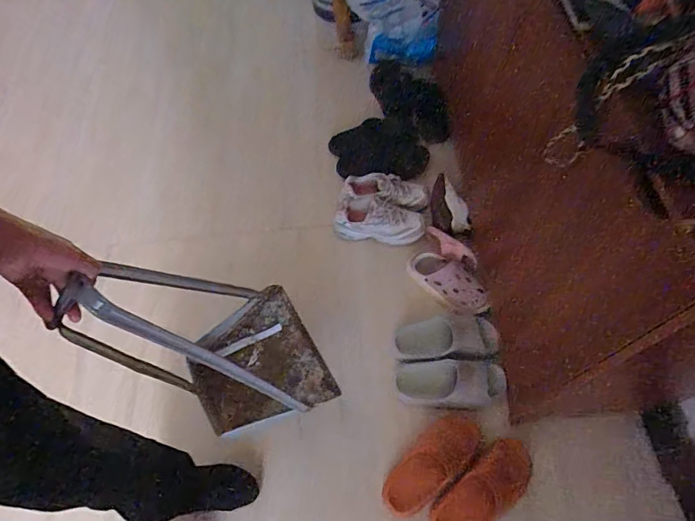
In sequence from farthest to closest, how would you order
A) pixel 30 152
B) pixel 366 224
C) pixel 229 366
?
pixel 30 152 → pixel 366 224 → pixel 229 366

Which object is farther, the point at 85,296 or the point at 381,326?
the point at 381,326

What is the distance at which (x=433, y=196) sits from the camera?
1229mm

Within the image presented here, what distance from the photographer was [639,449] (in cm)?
88.5

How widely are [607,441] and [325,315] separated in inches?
28.40

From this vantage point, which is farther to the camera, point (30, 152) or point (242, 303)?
point (30, 152)

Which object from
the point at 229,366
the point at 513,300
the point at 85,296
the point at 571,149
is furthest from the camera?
the point at 513,300

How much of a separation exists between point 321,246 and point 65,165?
33.12 inches

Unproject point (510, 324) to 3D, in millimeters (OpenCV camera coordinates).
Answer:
(387, 152, 1047)

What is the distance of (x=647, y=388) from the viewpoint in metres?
0.91

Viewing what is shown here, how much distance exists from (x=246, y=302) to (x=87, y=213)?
700 millimetres

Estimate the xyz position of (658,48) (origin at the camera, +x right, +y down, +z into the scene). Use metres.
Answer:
(0.328, -0.223, 0.466)

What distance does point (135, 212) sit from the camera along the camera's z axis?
1407mm

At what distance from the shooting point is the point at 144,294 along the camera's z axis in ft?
3.38

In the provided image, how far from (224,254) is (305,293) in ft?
1.02

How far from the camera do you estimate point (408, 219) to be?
1212 mm

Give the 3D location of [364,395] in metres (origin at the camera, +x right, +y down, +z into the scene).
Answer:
(0.041, 0.324, 1.064)

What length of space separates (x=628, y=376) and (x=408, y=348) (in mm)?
473

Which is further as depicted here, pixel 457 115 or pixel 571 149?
pixel 457 115

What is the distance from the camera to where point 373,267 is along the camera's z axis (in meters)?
1.24

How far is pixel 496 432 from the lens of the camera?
970mm

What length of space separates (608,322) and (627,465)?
0.29m

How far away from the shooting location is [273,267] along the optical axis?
4.521 feet
